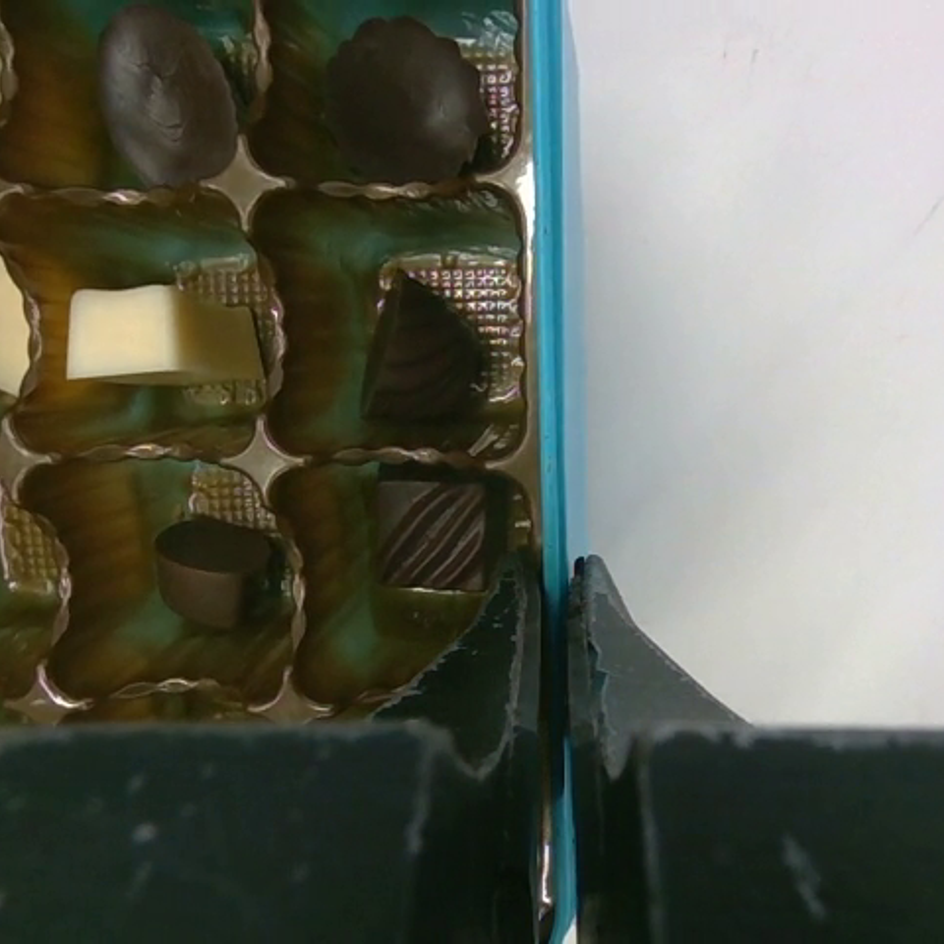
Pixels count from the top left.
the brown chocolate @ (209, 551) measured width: 2.1 centimetres
